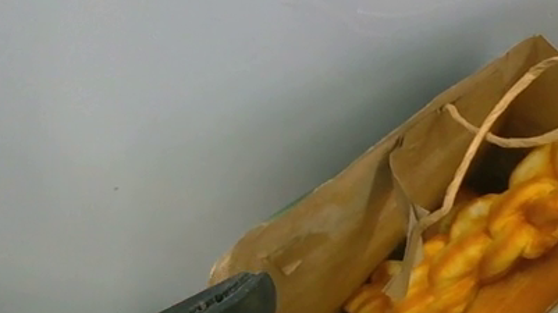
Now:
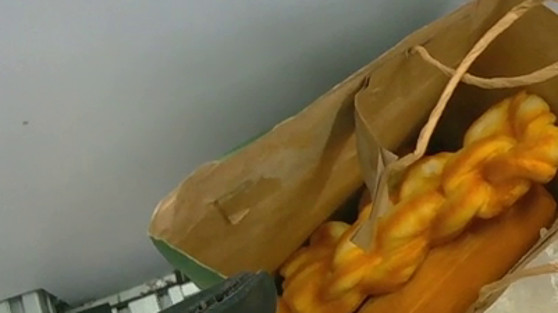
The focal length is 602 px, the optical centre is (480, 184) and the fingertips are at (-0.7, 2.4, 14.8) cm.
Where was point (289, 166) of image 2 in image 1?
[335, 220]
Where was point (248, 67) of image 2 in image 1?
[301, 128]
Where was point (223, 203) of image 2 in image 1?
[275, 258]
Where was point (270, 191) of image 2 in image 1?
[319, 243]
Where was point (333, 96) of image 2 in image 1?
[368, 157]
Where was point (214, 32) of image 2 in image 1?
[267, 102]
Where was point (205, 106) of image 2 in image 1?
[266, 163]
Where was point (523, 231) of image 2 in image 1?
out of view
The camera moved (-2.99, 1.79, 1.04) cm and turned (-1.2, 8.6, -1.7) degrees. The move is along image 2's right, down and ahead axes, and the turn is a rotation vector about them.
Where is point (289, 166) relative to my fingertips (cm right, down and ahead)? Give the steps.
In image 1: (335, 220)
Lens distortion: small
Without the rotation = (335, 220) rotated by (1.2, -8.6, 1.7) degrees = (234, 203)
Parallax in x = 234 − 289 = -55 px
Pixels from centre = 234 − 480 = -246 px
Depth = (focal length × move right − pixels from centre × move ahead) / parallax = (602 × (-2.99) − (-246) × 1.04) / (-55) = (-1799.98 − (-255.84)) / (-55) = -1544.14 / (-55) = 28.1 cm
Right of the camera = (x − centre x) × depth / focal length = (289 − 480) × 28.1 / 602 = -8.9 cm
Down from the camera = (y − centre y) × depth / focal length = (166 − 184) × 28.1 / 602 = -0.8 cm
Offset = (right, down, depth) − fingertips = (-8.9, -0.8, 28.1) − (-0.7, 2.4, 14.8) = (-8.2, -3.2, 13.3) cm
Between the fingers? no
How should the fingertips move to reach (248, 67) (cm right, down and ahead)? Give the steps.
In image 1: (301, 128)
Lens distortion: small
Without the rotation = (301, 128) rotated by (1.2, -8.6, 1.7) degrees = (199, 105)
Parallax in x = 199 − 248 = -49 px
Pixels from centre = 199 − 480 = -281 px
Depth = (focal length × move right − pixels from centre × move ahead) / parallax = (602 × (-2.99) − (-281) × 1.04) / (-49) = (-1799.98 − (-292.24)) / (-49) = -1507.74 / (-49) = 30.8 cm
Right of the camera = (x − centre x) × depth / focal length = (248 − 480) × 30.8 / 602 = -11.9 cm
Down from the camera = (y − centre y) × depth / focal length = (67 − 184) × 30.8 / 602 = -6.0 cm
Offset = (right, down, depth) − fingertips = (-11.9, -6.0, 30.8) − (-0.7, 2.4, 14.8) = (-11.2, -8.4, 16.0) cm
Between the fingers? no
